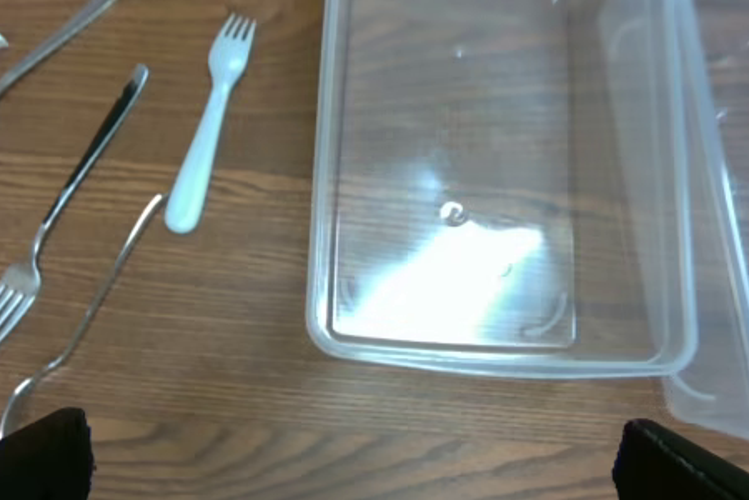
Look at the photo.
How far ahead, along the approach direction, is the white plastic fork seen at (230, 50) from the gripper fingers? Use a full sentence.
Along the gripper's pointing direction, the white plastic fork seen at (230, 50) lies ahead of the fingertips by 31.7 cm.
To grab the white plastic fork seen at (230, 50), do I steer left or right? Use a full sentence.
The side of the gripper that the white plastic fork seen at (230, 50) is on is the left.
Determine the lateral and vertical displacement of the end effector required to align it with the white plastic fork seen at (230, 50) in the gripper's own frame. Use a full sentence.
Aligning the claw with the white plastic fork seen at (230, 50) in gripper coordinates takes 8.6 cm to the left and 2.9 cm up.
